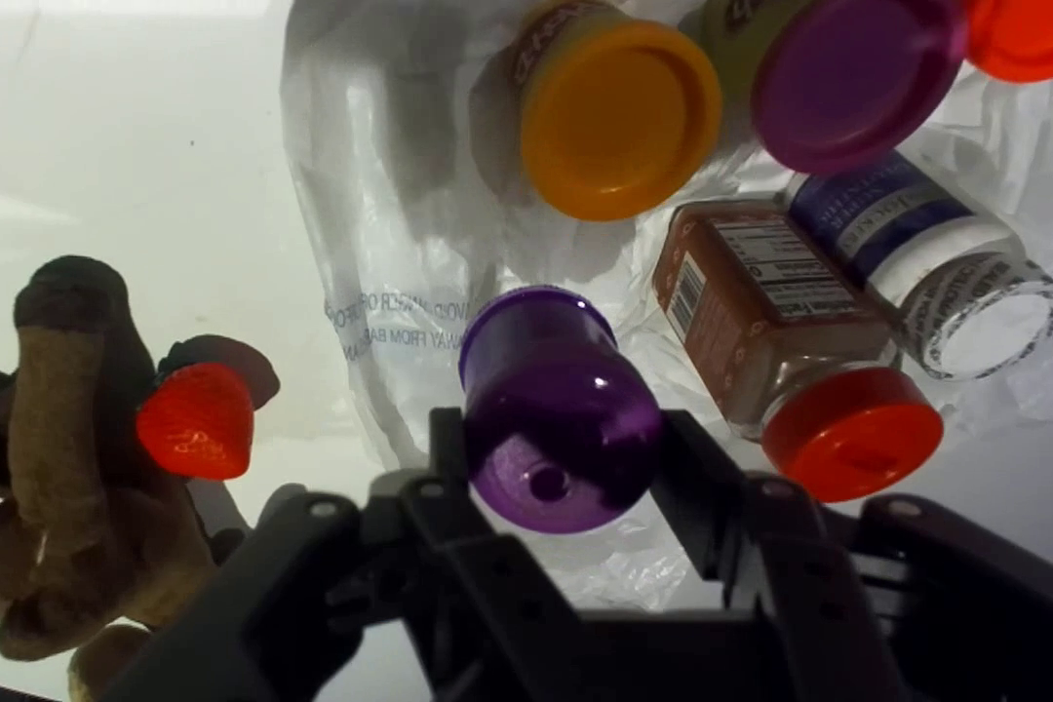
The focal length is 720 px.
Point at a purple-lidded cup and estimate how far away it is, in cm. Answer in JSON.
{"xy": [859, 83], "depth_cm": 18.2}
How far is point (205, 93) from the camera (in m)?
0.216
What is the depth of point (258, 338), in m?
0.285
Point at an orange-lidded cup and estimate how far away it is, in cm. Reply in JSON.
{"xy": [622, 122], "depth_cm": 18.0}
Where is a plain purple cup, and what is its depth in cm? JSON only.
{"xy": [551, 376], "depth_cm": 15.4}
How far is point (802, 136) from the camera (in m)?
0.190
